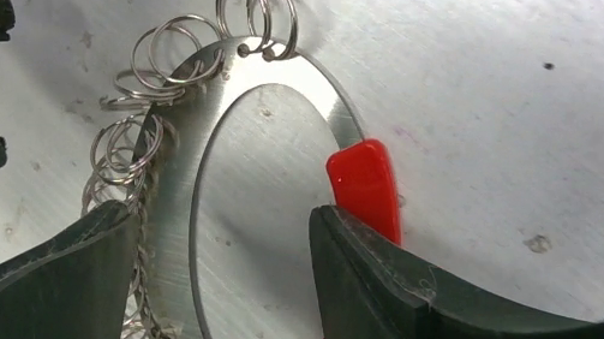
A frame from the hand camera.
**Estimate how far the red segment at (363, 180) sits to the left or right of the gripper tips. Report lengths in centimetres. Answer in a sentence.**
Centering the tool tip on the red segment at (363, 180) calls for a sideways translation of 4.0 cm to the right.

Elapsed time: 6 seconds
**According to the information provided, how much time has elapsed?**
The elapsed time is 6 seconds.

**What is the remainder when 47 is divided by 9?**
The remainder is two.

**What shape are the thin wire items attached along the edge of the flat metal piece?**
Round rings

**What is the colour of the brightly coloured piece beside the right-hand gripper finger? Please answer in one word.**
Red

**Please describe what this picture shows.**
The picture shows a curved, flat metal piece with small wire rings along its edge and a red part on its right side, lying on a marked grey surface between two dark gripper fingers.

